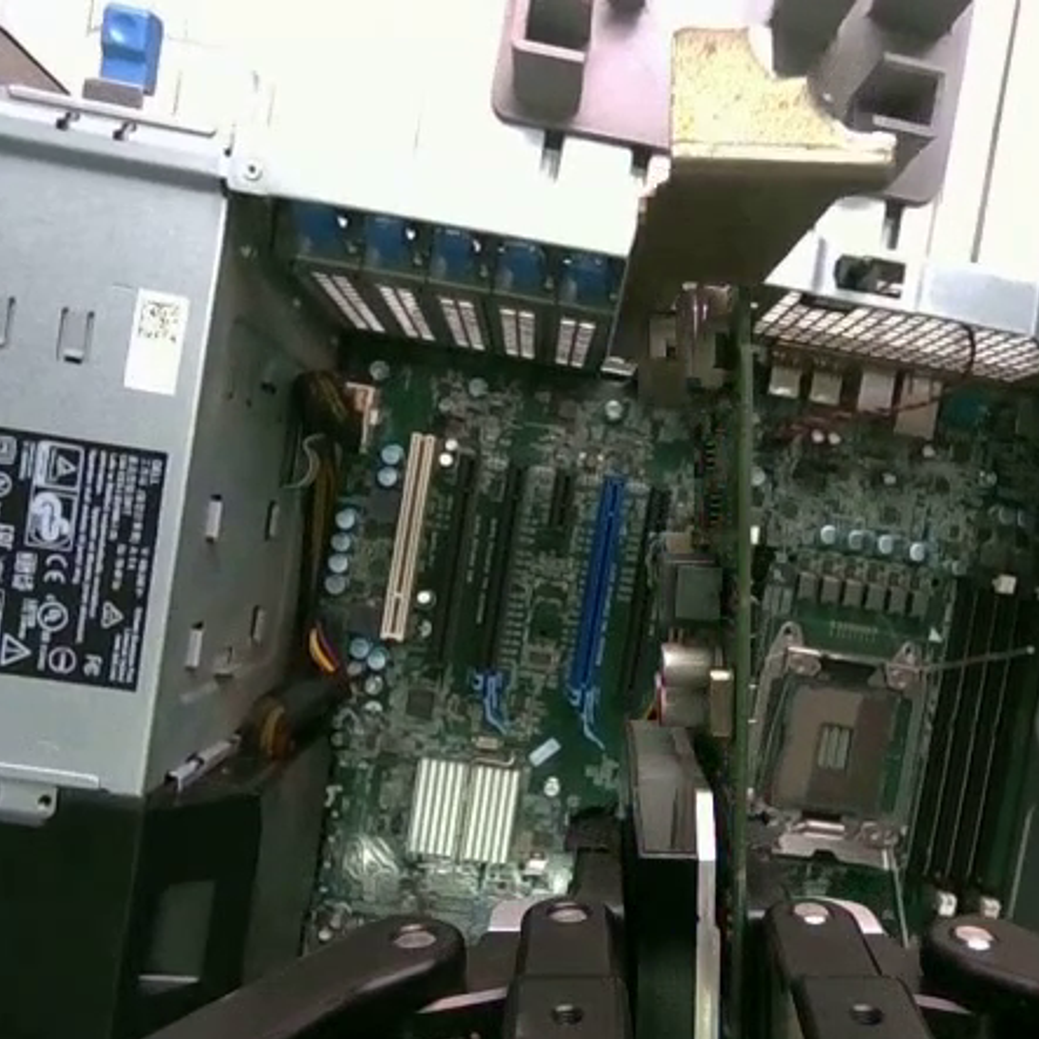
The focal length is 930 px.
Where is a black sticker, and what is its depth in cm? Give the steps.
Location: (52, 564)
Edges: (39, 676), (69, 439)
Size in pixels = √((69 - 39)² + (676 - 439)²) = 239 px
True size ≈ 6.3 cm
Distance = focal length · true size / size in pixels = 930 · 6.3 / 239 = 24.5 cm
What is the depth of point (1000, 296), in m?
0.257
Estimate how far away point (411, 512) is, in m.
0.378
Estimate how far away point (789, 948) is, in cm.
10.2
